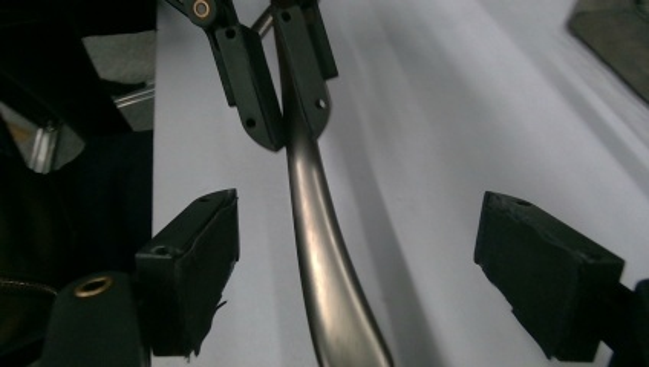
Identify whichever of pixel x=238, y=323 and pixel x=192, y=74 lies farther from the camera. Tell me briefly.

Ranking pixel x=238, y=323 and pixel x=192, y=74 by depth, the farther comes out as pixel x=192, y=74.

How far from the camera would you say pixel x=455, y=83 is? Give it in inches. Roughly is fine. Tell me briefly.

The range from the camera to pixel x=455, y=83 is 7 in.

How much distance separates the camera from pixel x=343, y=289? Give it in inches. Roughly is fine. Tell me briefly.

The estimated depth of pixel x=343, y=289 from the camera is 3 in.

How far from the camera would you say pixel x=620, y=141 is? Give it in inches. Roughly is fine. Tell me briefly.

From where the picture was taken, pixel x=620, y=141 is about 6 in away.

